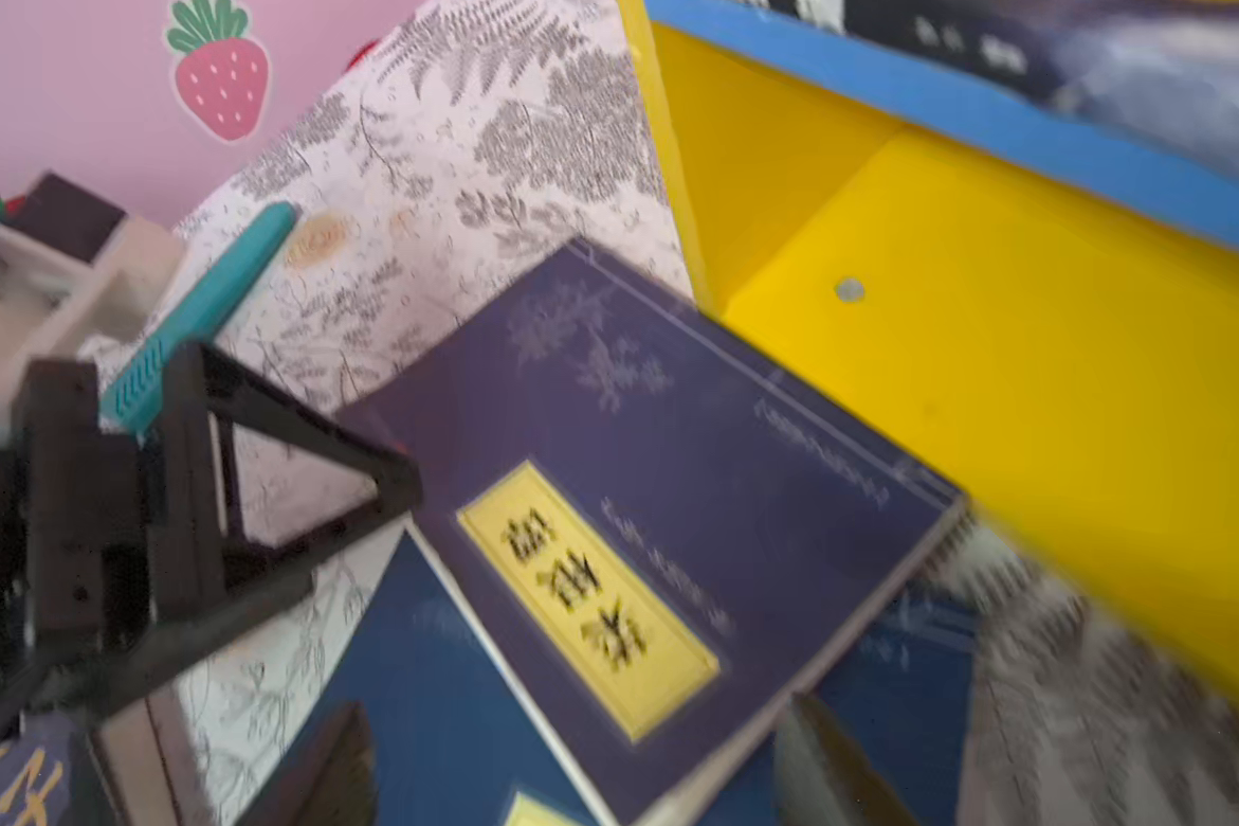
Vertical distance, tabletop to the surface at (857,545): 1.6 cm
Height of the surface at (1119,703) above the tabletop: 0.0 cm
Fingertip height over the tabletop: 13.2 cm
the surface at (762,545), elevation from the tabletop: 1.8 cm
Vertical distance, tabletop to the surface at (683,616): 2.6 cm
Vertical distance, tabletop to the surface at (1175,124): 15.2 cm
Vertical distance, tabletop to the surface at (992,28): 15.6 cm
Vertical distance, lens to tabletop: 23.3 cm
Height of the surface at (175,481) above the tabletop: 12.0 cm
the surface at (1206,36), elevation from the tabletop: 15.8 cm
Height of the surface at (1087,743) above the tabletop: 0.0 cm
